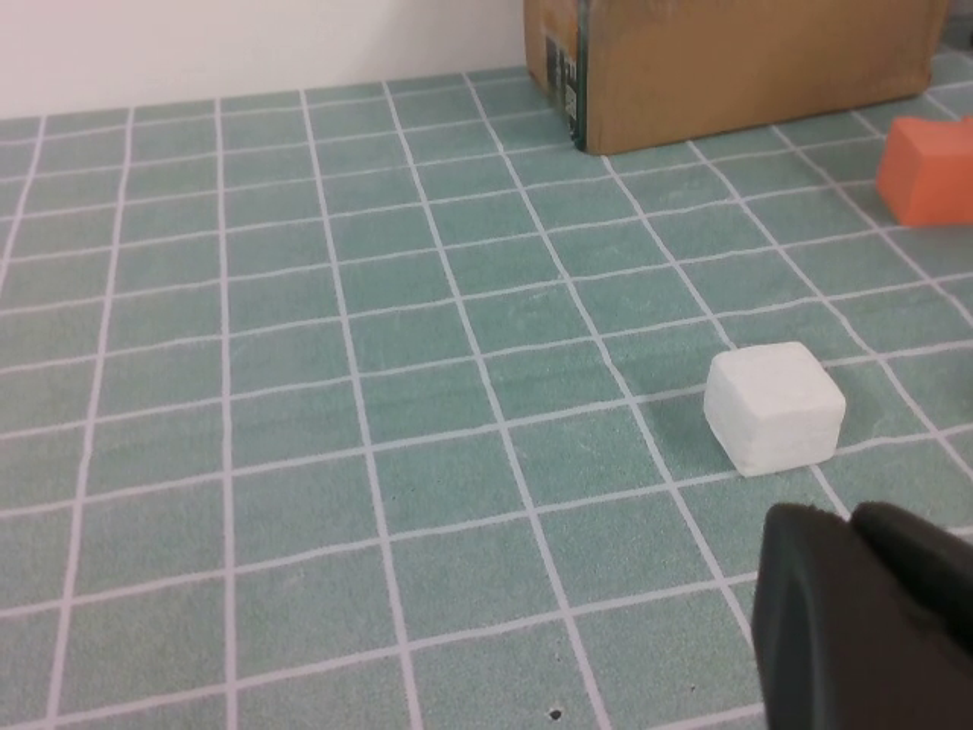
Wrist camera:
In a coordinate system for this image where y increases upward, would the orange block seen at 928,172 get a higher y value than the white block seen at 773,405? yes
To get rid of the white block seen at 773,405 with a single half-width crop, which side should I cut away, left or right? right
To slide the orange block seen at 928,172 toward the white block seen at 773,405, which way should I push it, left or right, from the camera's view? left
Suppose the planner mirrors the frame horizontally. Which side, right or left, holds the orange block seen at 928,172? left
